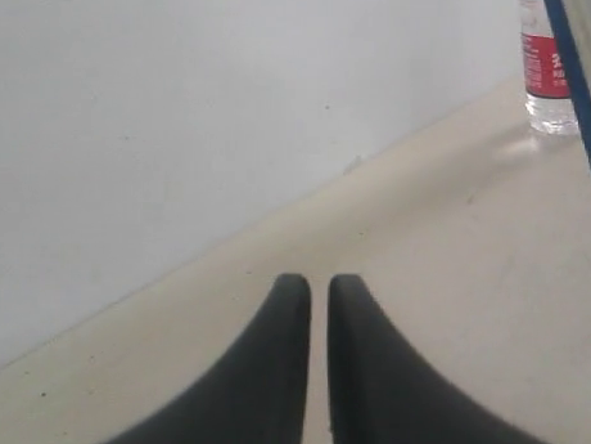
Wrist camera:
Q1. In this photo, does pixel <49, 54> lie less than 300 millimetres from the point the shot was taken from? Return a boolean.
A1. false

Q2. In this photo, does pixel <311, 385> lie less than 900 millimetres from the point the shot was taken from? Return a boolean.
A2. true

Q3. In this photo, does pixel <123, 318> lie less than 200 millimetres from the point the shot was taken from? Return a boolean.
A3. false

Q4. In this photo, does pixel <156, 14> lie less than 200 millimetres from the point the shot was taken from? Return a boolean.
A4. false

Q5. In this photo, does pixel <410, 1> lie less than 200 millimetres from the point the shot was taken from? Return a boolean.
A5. false

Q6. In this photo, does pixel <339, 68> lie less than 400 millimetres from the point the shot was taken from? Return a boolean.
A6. false

